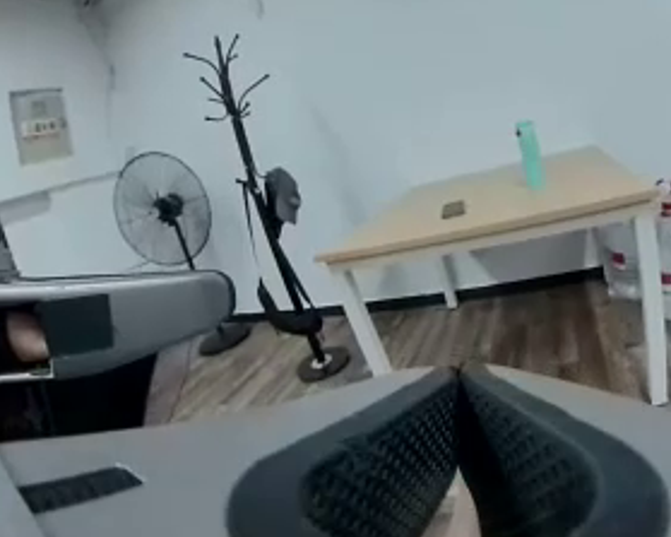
(1) What depth would a depth sensor at the camera report for point (383,307)? Report lengths in meters.
Solution: 2.61 m
(2) Could you work out the distance between point (479,338) and point (556,323)? Report lengths in meters.
Solution: 0.41 m
(3) Is point (556,323) more distant from the camera than 0.79 m?
Solution: Yes
(4) Which is closest to the camera between point (330,266) and point (138,217)?
Solution: Point (330,266)
(5) Looking at this photo, what's the depth of point (229,304)? Report lengths in meters.
Solution: 0.18 m
(6) Which has the larger depth value, point (479,338) or point (340,111)?
Solution: Point (340,111)
